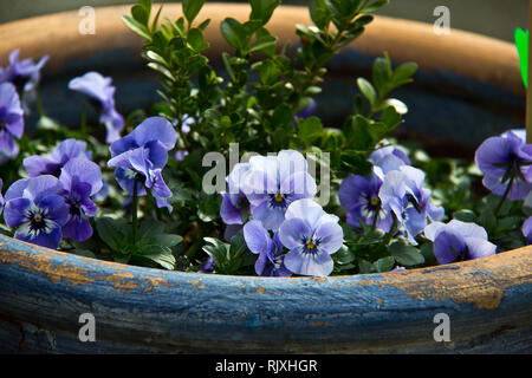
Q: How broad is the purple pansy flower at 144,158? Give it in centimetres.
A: 3.3 centimetres
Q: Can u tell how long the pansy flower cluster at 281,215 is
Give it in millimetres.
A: 81 millimetres
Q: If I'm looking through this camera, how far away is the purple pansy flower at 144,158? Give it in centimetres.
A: 70.5 centimetres
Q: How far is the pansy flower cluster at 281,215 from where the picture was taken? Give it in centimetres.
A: 72.1 centimetres
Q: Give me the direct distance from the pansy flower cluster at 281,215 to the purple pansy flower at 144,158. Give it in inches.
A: 3.6 inches
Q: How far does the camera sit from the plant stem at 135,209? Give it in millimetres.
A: 725 millimetres
